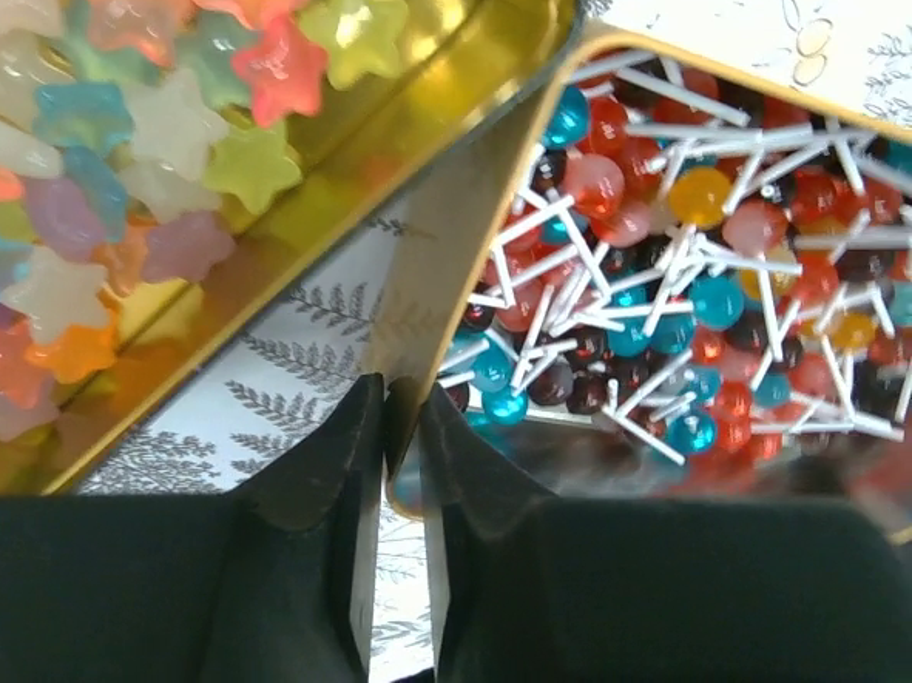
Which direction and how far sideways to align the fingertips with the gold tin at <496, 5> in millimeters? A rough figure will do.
19 mm to the right.
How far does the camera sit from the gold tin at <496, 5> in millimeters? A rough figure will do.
120 mm.
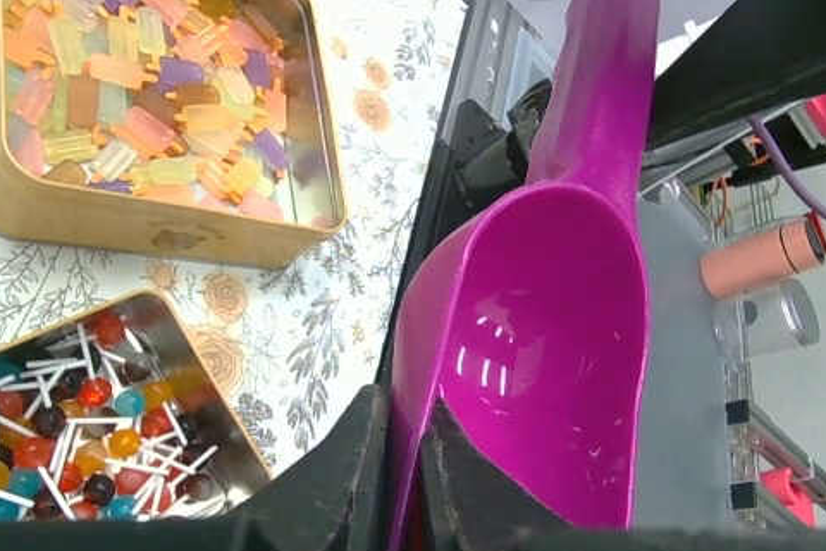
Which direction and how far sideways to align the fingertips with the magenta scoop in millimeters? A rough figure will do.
29 mm to the right.
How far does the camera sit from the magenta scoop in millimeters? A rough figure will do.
166 mm.
